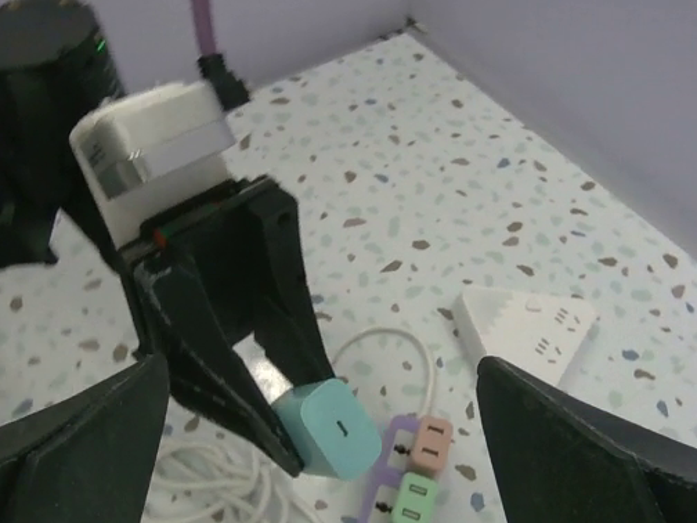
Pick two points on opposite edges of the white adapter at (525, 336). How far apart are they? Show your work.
True size ≈ 11.4 cm
Edges: (458, 328), (582, 344)
Size in pixels = √((582 − 458)² + (344 − 328)²) = 125 px
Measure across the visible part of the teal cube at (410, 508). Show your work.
True size ≈ 2.8 cm
Edges: (394, 503), (432, 515)
Size in pixels = √((432 − 394)² + (515 − 503)²) = 40 px
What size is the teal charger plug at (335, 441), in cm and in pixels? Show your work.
True size ≈ 4.4 cm
Edges: (309, 385), (353, 477)
Size in pixels = √((353 − 309)² + (477 − 385)²) = 102 px
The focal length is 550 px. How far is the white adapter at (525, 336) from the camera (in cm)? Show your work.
Depth = focal length × true size ÷ size in pixels = 550 × 11.4 ÷ 125 = 50.2 cm
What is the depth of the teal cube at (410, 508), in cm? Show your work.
Depth = focal length × true size ÷ size in pixels = 550 × 2.8 ÷ 40 = 38.5 cm
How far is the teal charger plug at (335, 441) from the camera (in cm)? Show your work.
Depth = focal length × true size ÷ size in pixels = 550 × 4.4 ÷ 102 = 23.7 cm
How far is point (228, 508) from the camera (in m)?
0.45
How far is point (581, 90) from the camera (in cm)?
65.5
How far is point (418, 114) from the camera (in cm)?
72.5
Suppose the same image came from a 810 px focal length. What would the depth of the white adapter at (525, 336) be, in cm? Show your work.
Depth = focal length × true size ÷ size in pixels = 810 × 11.4 ÷ 125 = 73.9 cm
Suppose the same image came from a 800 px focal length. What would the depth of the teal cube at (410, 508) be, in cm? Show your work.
Depth = focal length × true size ÷ size in pixels = 800 × 2.8 ÷ 40 = 56.0 cm
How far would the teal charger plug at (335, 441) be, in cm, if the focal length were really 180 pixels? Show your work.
Depth = focal length × true size ÷ size in pixels = 180 × 4.4 ÷ 102 = 7.8 cm
